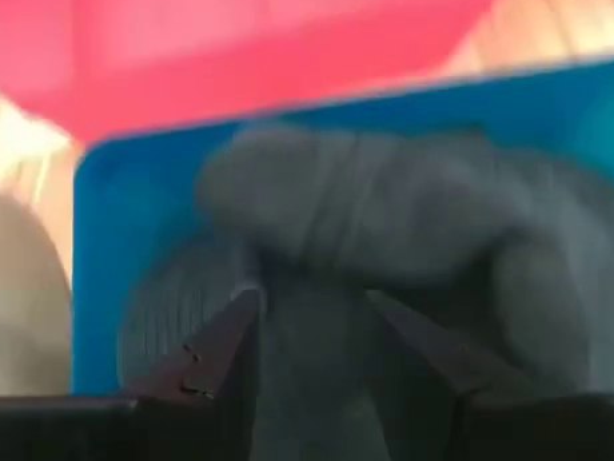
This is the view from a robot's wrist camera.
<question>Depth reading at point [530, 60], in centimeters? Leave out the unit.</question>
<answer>26.0</answer>
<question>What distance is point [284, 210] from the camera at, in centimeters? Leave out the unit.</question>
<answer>14.7</answer>
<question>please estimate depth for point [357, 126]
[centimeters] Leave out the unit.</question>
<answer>18.3</answer>
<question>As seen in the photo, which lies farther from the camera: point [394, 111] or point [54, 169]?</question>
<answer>point [54, 169]</answer>
